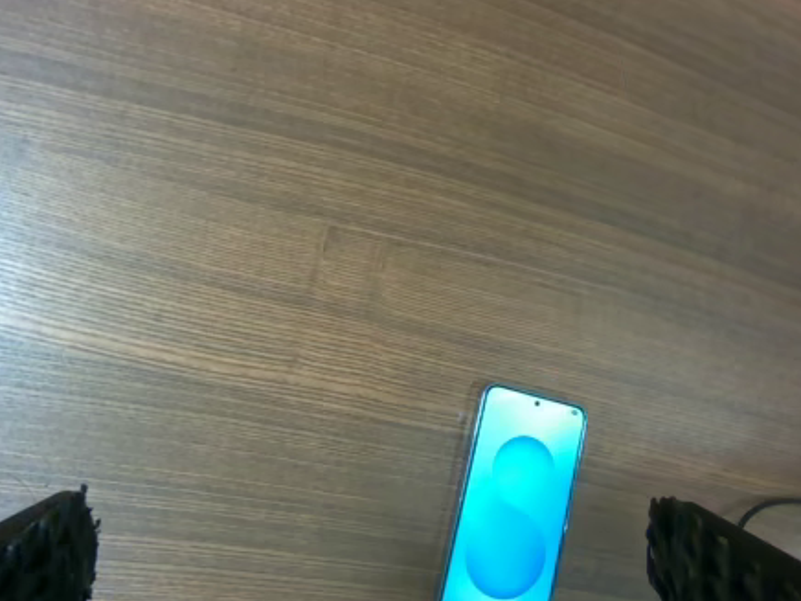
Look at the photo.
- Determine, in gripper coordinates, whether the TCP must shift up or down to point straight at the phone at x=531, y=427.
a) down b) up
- a
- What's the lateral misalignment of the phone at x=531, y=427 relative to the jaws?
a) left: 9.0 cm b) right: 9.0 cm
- b
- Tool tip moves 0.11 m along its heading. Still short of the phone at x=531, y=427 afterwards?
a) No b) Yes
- b
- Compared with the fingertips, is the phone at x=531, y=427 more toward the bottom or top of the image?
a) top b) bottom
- a
